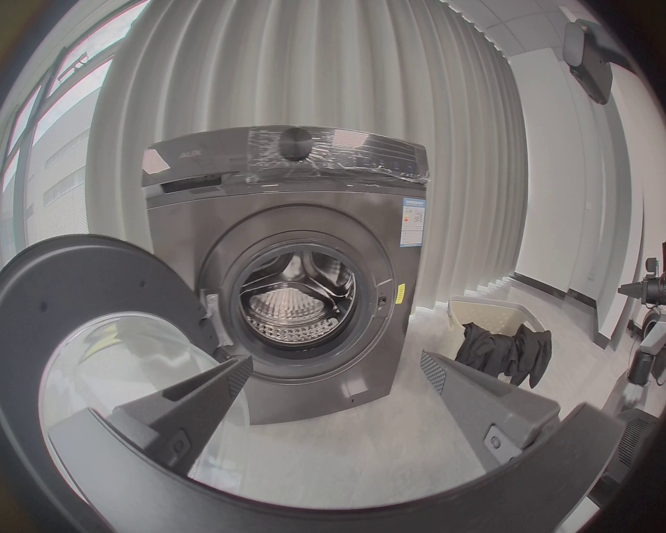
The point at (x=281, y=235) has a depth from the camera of three hundred twenty-three millimetres.
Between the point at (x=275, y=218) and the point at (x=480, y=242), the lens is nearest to the point at (x=275, y=218).
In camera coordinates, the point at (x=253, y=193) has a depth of two hundred eighty millimetres.
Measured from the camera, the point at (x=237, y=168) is two hundred fifty-three millimetres away.
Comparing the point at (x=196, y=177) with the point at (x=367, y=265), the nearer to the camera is the point at (x=196, y=177).
